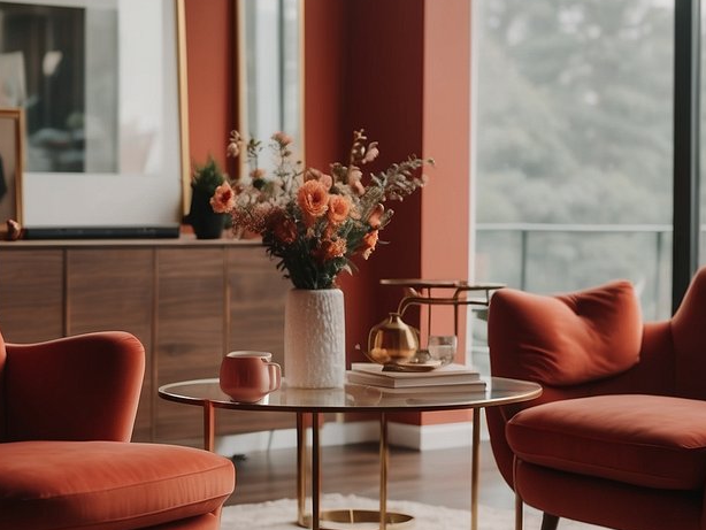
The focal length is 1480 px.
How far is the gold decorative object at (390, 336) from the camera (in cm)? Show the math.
Edges: (393, 313), (393, 365)
Physical size ≈ 12.5 cm
Size in pixels = 365 - 313 = 52 px
Distance from the camera = focal length * physical size / size in pixels = 1480 * 12.5 / 52 = 355.8 cm
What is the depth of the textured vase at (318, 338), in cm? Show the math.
Edges: (314, 289), (314, 389)
Physical size ≈ 23.5 cm
Size in pixels = 389 - 289 = 100 px
Distance from the camera = focal length * physical size / size in pixels = 1480 * 23.5 / 100 = 347.8 cm
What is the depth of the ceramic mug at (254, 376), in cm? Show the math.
Edges: (218, 377), (281, 377)
Physical size ≈ 14.1 cm
Size in pixels = 281 - 218 = 63 px
Distance from the camera = focal length * physical size / size in pixels = 1480 * 14.1 / 63 = 331.2 cm
